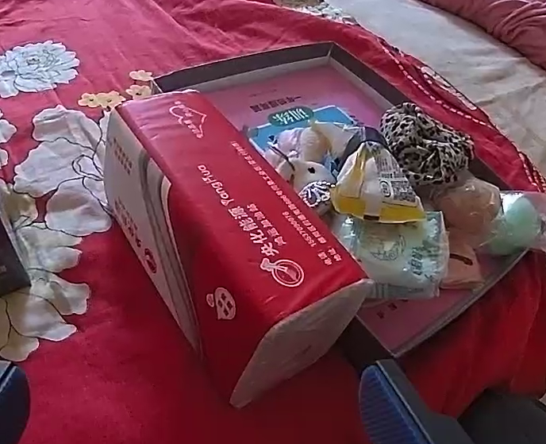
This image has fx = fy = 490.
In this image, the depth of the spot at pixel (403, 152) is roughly 36 centimeters.
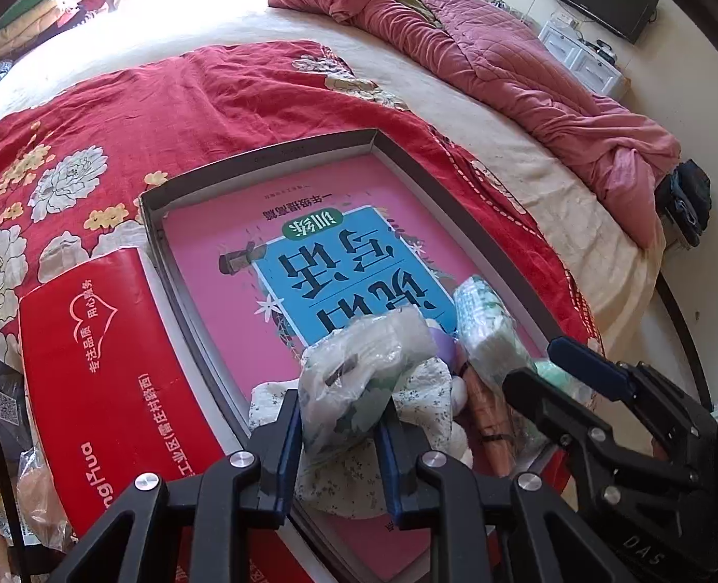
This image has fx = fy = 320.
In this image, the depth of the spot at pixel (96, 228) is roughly 19 centimeters.
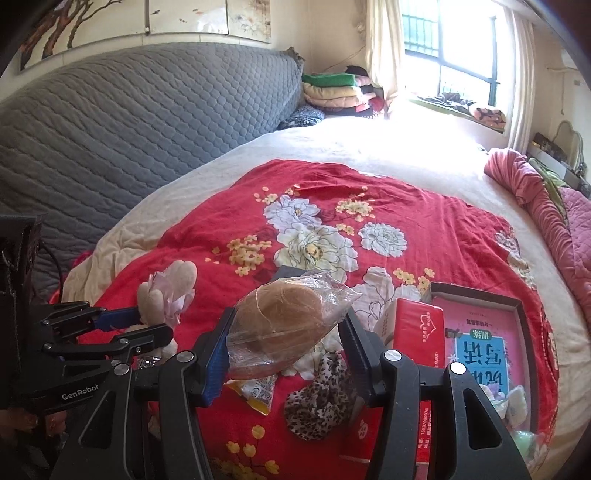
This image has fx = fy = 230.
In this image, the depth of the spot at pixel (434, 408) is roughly 6 centimeters.
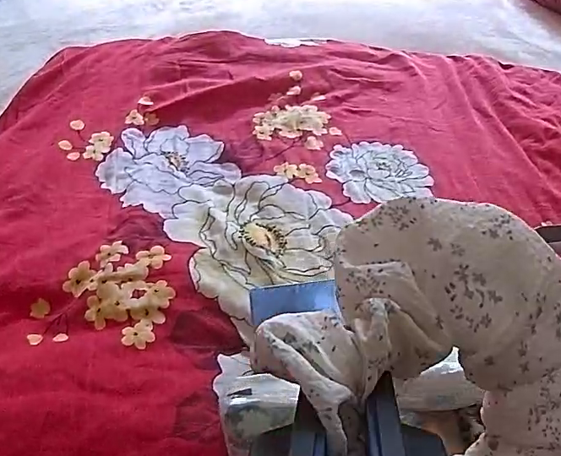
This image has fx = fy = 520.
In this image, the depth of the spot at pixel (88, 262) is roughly 40 centimeters.
